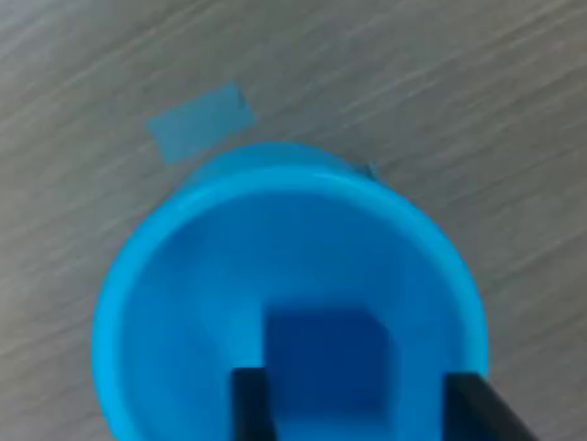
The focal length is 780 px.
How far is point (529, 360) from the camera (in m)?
0.275
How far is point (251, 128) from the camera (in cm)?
26.2
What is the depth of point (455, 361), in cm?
20.1
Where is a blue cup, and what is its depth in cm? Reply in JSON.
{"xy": [283, 263], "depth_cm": 26.5}
